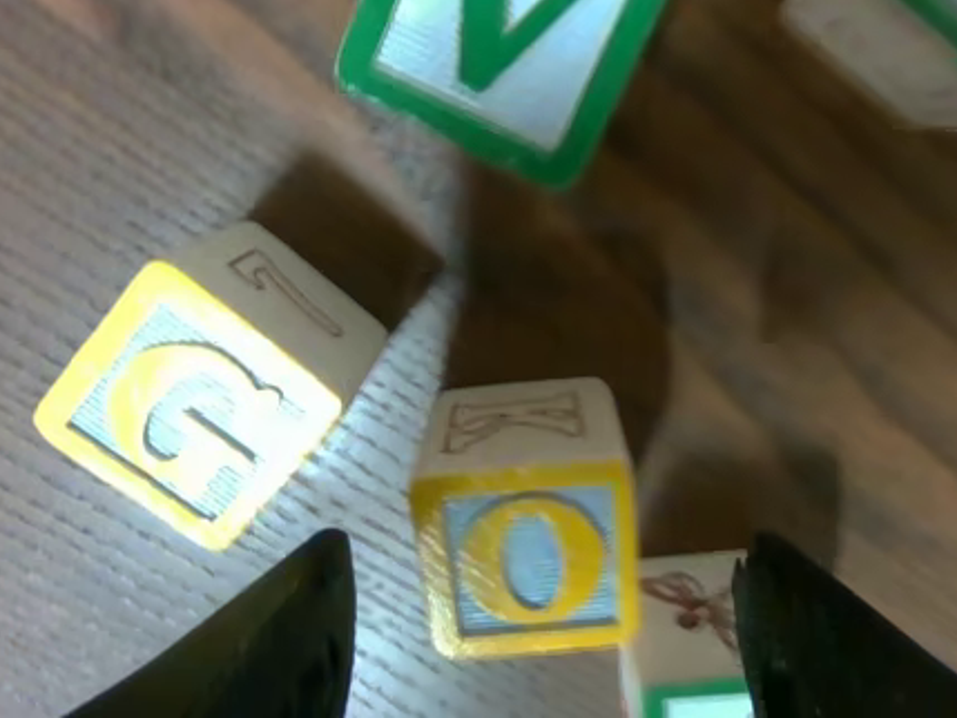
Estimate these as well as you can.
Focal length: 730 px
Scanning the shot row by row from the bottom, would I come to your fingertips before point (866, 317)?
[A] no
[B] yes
B
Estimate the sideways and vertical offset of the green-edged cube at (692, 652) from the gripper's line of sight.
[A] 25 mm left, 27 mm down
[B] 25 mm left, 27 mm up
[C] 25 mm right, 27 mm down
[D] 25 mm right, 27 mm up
C
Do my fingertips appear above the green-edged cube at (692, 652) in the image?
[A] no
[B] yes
B
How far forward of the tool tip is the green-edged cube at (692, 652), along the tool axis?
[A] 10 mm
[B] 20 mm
A
